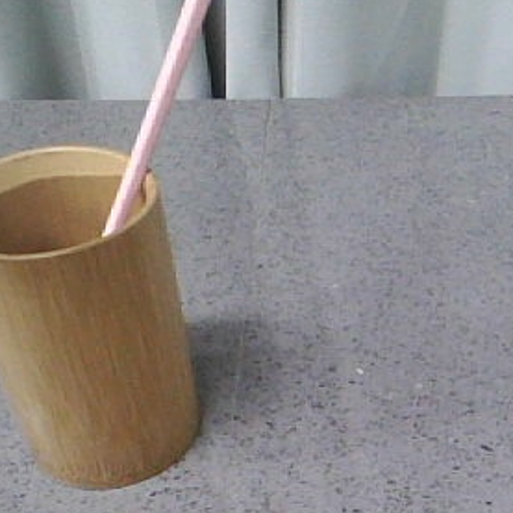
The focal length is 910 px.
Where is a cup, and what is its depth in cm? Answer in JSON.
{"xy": [75, 304], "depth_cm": 33.6}
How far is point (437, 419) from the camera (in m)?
0.44
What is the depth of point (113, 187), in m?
0.38
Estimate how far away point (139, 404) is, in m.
0.38
